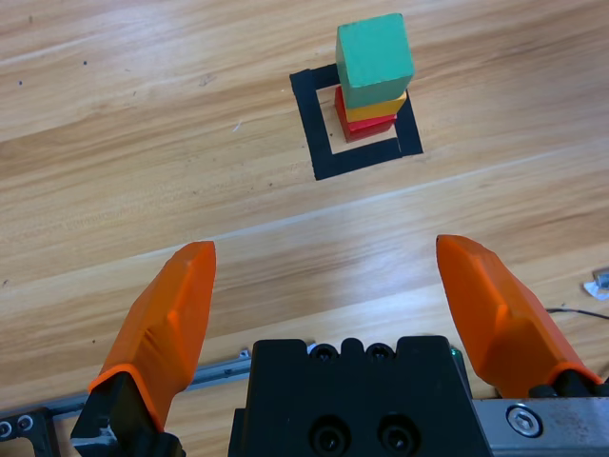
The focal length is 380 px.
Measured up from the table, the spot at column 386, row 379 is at 27 cm.
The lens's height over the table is 35 cm.
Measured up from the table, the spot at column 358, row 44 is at 12 cm.
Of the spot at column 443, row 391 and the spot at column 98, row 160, the spot at column 98, row 160 is lower.
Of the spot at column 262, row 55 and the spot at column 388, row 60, the spot at column 262, row 55 is lower.
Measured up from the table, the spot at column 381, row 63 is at 12 cm.
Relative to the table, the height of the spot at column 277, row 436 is 28 cm.
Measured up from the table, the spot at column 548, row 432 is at 28 cm.
